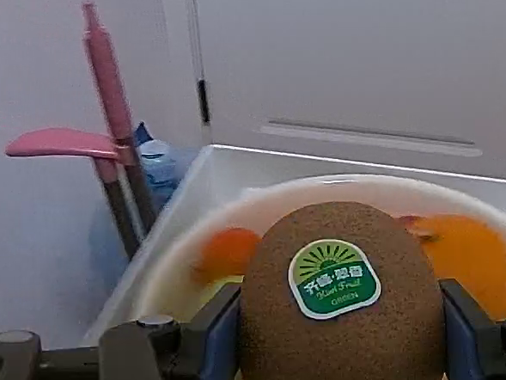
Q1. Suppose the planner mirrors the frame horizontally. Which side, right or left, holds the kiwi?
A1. Left.

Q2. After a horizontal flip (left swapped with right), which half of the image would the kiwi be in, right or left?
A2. Left.

